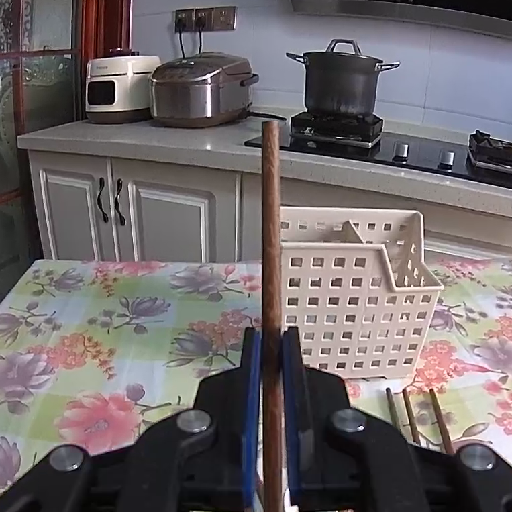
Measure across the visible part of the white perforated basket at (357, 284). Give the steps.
Actual size ≈ 16.2 cm
Opposite edges: (359, 378), (361, 209)
Size in the image = √((361 − 359)² + (378 − 209)²) = 169 px
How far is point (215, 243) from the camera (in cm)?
100.0
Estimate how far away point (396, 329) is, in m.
0.356
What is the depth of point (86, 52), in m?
1.427
